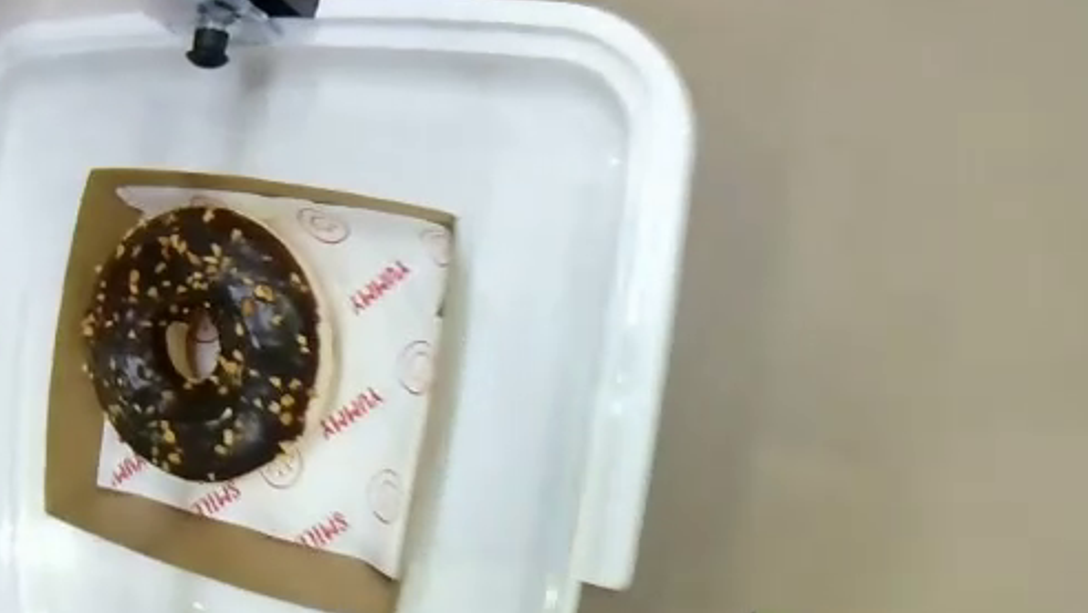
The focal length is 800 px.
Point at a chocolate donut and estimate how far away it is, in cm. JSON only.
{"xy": [195, 257], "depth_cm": 24.0}
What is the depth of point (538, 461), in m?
0.265
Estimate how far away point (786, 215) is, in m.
0.250
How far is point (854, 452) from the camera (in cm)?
25.1
